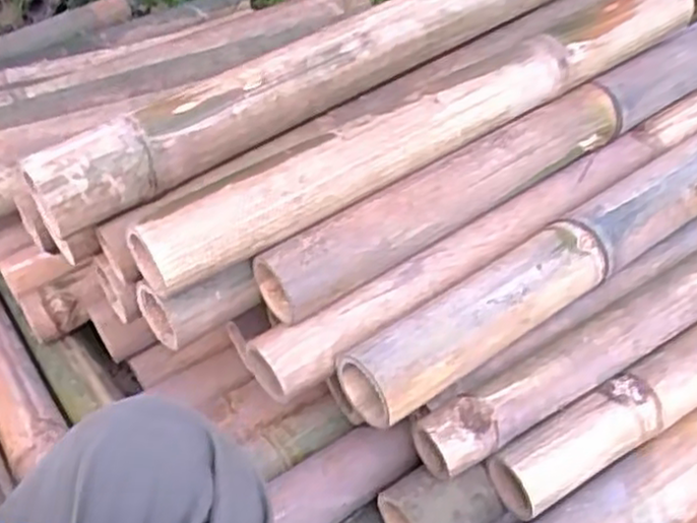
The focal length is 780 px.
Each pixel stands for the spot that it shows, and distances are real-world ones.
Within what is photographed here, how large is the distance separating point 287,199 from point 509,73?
0.24 metres

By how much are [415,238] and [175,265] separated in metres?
0.20

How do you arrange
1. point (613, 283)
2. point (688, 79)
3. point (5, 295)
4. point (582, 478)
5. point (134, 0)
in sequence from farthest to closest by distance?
1. point (134, 0)
2. point (5, 295)
3. point (688, 79)
4. point (613, 283)
5. point (582, 478)

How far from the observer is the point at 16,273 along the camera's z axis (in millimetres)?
868

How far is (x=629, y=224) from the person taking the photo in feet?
2.23

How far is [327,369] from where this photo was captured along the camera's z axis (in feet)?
2.02

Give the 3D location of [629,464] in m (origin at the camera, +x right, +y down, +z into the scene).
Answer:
(0.225, 0.163, 0.625)

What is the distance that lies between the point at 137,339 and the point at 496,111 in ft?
1.40

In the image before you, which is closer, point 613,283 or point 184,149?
point 184,149

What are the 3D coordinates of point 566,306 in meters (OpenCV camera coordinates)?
(0.189, 0.039, 0.674)

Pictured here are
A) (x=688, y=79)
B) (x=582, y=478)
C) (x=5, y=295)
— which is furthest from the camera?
(x=5, y=295)

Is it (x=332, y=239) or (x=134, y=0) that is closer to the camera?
(x=332, y=239)

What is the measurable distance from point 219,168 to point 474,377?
274mm

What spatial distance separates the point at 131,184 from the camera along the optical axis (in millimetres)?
596

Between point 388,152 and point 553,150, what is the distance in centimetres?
16.9

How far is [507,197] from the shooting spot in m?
0.71

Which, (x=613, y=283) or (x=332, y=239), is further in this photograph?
(x=613, y=283)

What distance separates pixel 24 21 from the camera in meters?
1.55

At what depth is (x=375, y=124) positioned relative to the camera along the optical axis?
0.64m

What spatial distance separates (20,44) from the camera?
1.49 metres

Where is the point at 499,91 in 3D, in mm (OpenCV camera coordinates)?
(133, -149, 680)

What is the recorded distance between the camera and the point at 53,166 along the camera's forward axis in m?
0.57

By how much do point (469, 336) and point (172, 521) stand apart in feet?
0.91
